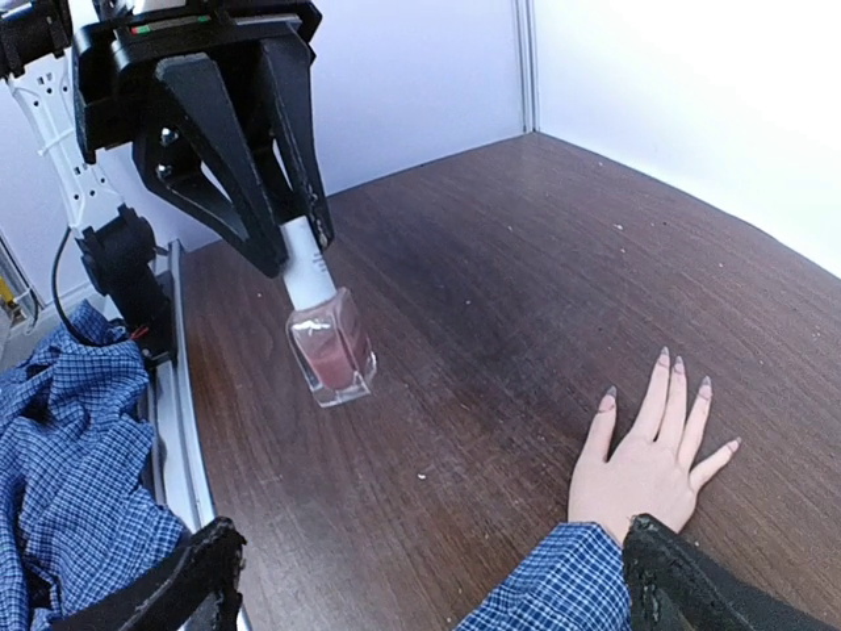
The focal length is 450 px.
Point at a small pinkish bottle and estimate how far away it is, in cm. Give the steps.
Location: (329, 338)
Edges: (283, 225), (353, 399)
Span in pixels = √((353 − 283)² + (399 − 225)²) = 188 px
Physical span ≈ 6.4 cm
Depth = focal length × physical span / span in pixels = 450 × 6.4 / 188 = 15.3 cm
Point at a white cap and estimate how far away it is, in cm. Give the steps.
Location: (310, 288)
Edges: (285, 224), (317, 304)
Span in pixels = √((317 − 285)² + (304 − 224)²) = 86 px
Physical span ≈ 2.9 cm
Depth = focal length × physical span / span in pixels = 450 × 2.9 / 86 = 15.2 cm
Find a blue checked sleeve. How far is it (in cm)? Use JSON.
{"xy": [568, 588], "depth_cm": 18.3}
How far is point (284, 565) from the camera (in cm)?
25.9
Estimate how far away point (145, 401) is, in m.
0.389
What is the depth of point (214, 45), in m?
0.118
